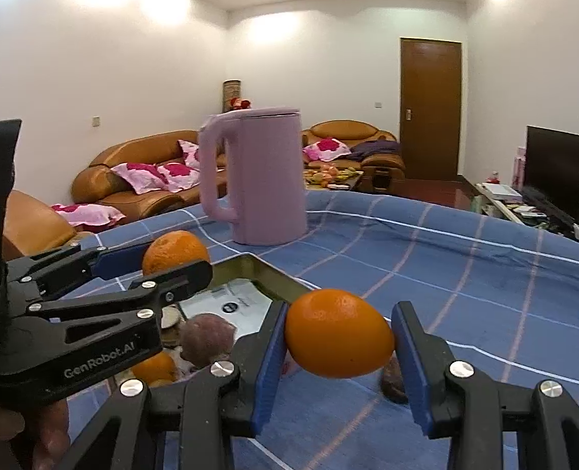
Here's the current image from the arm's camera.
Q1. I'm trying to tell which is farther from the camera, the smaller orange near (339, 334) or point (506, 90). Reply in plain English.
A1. Depth comparison of the smaller orange near (339, 334) and point (506, 90): the farther is point (506, 90).

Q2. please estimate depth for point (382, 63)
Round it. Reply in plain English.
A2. The camera is separated from point (382, 63) by 12 feet.

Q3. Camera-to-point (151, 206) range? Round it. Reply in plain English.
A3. Measured from the camera, point (151, 206) is 6 feet away.

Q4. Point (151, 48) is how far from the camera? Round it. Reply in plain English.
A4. The camera is separated from point (151, 48) by 9 feet.

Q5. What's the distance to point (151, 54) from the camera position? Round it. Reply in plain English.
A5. Point (151, 54) has a depth from the camera of 9 feet.

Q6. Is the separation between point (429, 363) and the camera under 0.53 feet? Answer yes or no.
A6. Yes.

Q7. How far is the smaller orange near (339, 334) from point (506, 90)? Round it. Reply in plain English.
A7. The distance from the smaller orange near (339, 334) to point (506, 90) is 10 feet.

